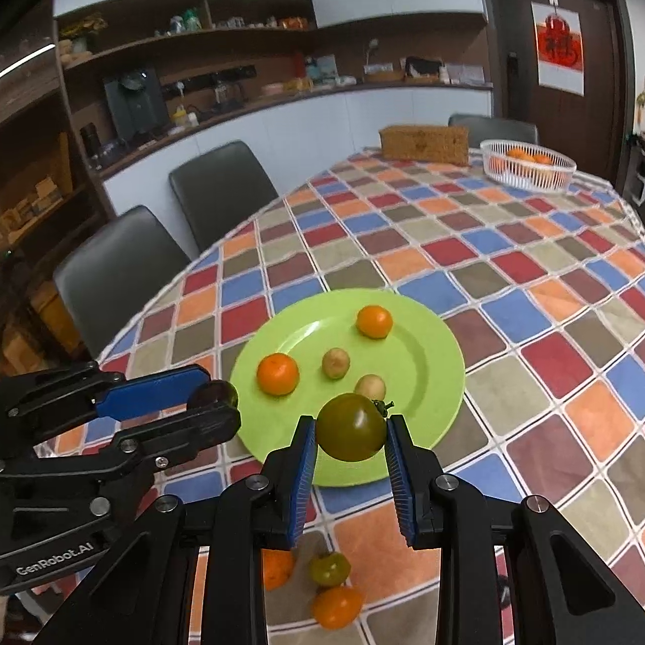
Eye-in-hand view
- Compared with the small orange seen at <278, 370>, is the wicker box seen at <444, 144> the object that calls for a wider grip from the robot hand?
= yes
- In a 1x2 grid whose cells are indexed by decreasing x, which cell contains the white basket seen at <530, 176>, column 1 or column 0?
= column 0
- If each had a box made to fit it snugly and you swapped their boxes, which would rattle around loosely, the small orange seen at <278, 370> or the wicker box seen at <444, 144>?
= the small orange
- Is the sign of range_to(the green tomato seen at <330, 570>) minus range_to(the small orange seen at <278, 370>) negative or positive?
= negative
